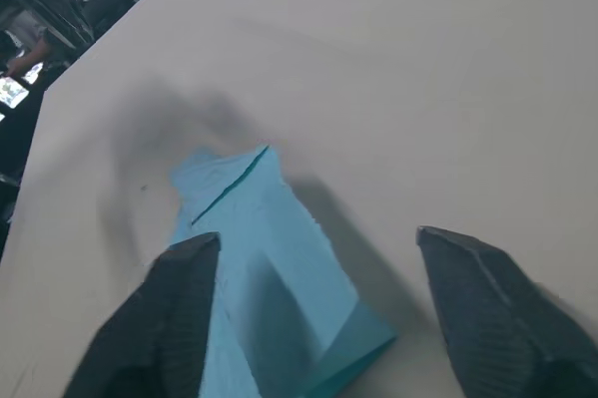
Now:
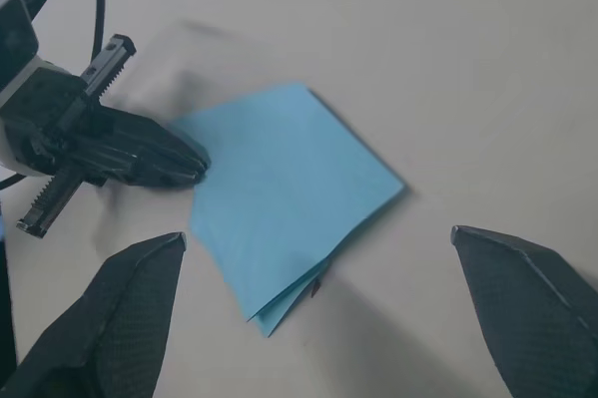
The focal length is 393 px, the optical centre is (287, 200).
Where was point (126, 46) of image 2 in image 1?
moved
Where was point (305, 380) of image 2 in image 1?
out of view
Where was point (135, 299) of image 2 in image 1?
on the gripper
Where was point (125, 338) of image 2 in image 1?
on the gripper
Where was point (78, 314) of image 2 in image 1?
on the gripper
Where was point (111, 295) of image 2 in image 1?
on the gripper
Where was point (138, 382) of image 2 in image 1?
on the gripper
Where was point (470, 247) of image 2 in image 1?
on the gripper
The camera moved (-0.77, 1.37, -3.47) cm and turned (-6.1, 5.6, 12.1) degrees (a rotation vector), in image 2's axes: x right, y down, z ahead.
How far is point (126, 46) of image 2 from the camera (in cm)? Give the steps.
In image 1: it moved, so can't triangulate
Depth ~ 20.5 cm
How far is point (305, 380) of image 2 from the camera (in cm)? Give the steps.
In image 1: out of view, so can't triangulate
Depth ~ 12.7 cm
